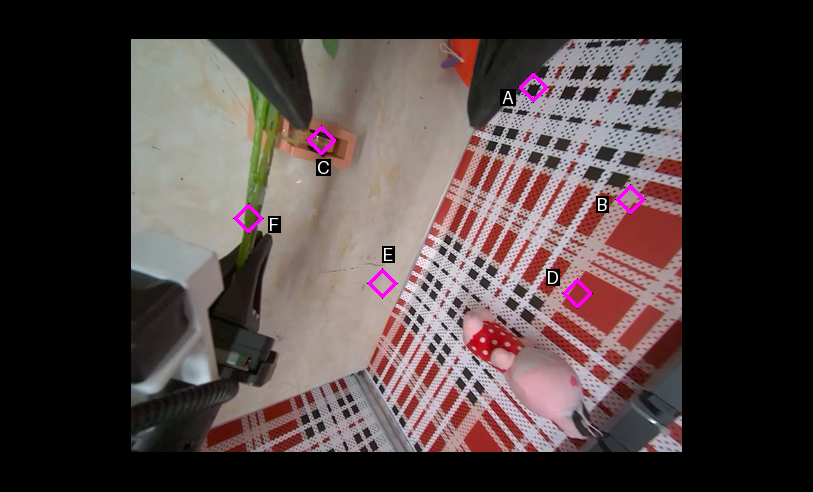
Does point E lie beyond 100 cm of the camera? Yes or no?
no
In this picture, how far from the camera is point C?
26.8 cm
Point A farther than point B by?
10.9 cm
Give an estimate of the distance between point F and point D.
48.4 cm
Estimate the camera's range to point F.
15.8 cm
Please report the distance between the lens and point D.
41.3 cm
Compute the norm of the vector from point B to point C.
45.4 cm
